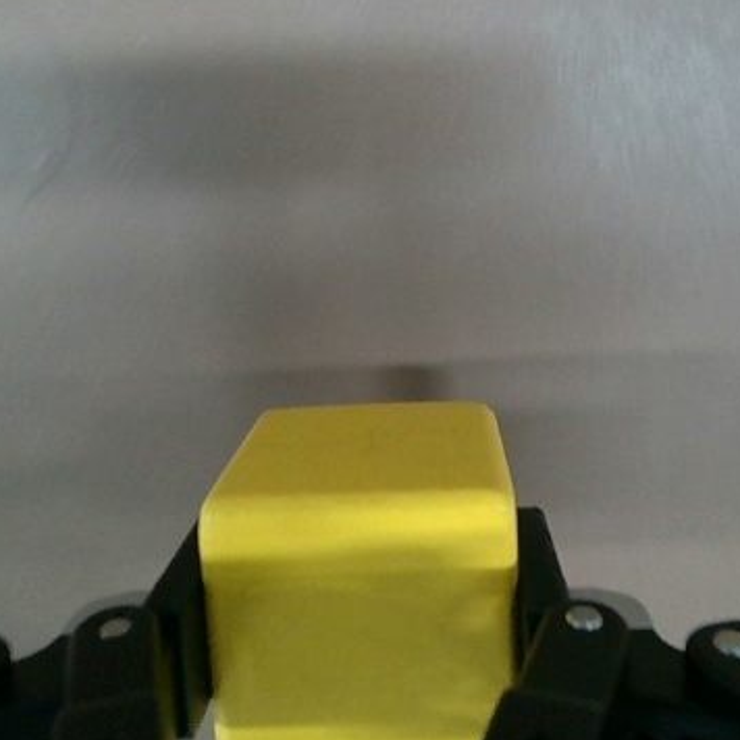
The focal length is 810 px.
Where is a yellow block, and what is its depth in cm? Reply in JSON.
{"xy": [358, 529], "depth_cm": 12.8}
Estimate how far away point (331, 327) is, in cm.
20.3
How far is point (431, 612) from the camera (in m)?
0.13
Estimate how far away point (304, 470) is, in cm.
14.2
